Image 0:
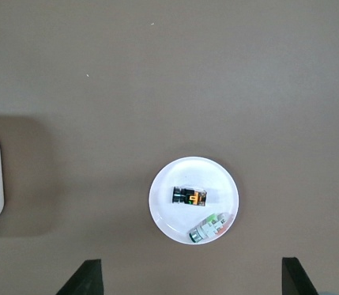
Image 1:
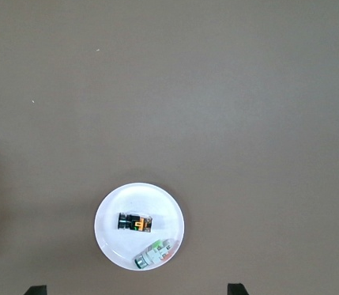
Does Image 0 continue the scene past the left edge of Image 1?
yes

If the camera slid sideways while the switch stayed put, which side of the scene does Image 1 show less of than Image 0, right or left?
left

